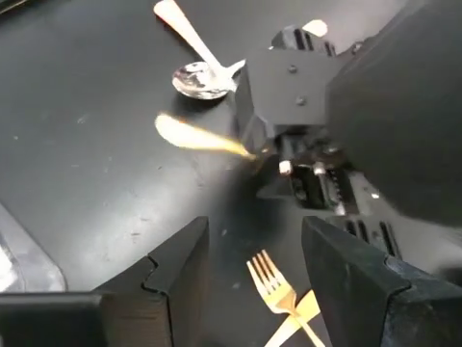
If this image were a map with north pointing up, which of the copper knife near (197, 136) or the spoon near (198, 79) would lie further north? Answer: the spoon
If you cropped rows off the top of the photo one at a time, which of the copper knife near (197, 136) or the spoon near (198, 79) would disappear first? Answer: the spoon
